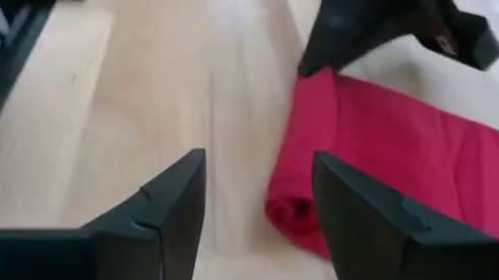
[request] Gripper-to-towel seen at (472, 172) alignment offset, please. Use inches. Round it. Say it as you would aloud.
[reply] five inches to the right, two inches down
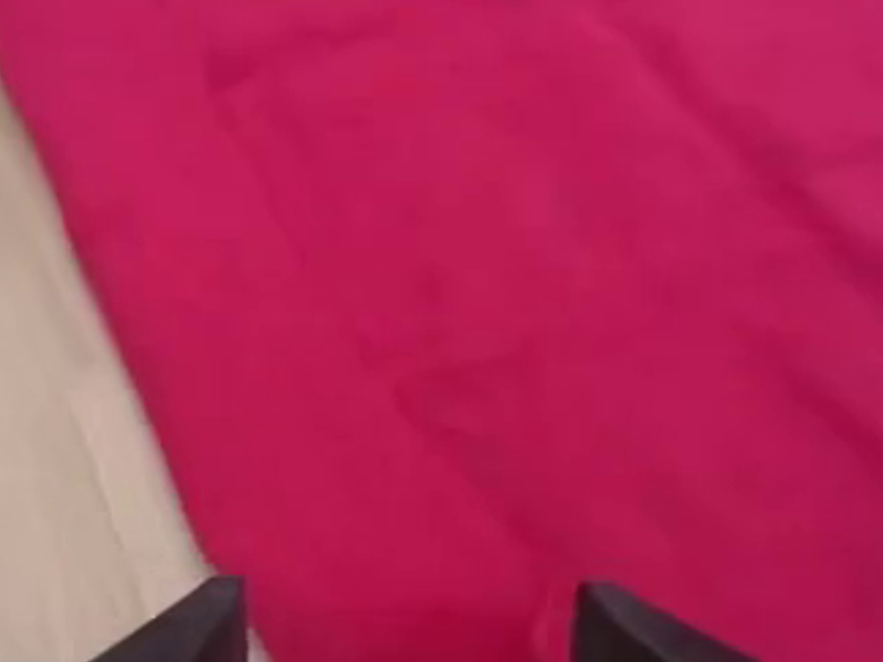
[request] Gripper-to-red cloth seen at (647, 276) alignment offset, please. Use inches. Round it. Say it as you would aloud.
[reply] three inches to the right, one inch up
